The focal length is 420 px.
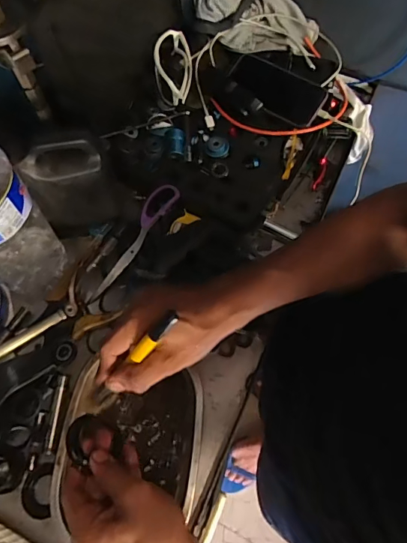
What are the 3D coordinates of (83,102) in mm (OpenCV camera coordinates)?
(-160, -225, 534)

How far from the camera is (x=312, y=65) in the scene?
2.126 ft

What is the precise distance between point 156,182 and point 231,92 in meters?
0.17

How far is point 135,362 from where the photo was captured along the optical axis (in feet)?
1.35

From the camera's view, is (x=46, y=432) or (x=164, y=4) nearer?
(x=46, y=432)

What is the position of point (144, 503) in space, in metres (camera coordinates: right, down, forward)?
(-0.049, 0.187, 0.385)

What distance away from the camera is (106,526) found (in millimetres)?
377

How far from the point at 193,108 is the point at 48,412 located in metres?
0.46

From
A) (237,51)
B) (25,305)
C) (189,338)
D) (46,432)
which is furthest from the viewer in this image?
(237,51)

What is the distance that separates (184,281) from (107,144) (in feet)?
0.81

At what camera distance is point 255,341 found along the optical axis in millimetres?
579

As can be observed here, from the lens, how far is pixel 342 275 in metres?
0.44

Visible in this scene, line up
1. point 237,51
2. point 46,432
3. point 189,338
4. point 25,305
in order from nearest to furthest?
point 189,338
point 46,432
point 25,305
point 237,51

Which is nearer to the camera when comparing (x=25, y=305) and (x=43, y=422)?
(x=43, y=422)

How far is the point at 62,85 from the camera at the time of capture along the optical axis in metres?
0.49

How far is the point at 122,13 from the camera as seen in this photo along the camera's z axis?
22.18 inches

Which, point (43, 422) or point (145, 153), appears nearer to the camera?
point (43, 422)

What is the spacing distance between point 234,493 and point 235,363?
0.85 m

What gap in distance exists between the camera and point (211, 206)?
0.59 metres

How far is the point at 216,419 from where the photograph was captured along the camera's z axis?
1.807ft

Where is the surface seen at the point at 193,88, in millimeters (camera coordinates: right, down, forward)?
(-16, -288, 628)

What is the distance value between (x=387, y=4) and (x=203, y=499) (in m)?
0.73

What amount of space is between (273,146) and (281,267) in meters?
0.26
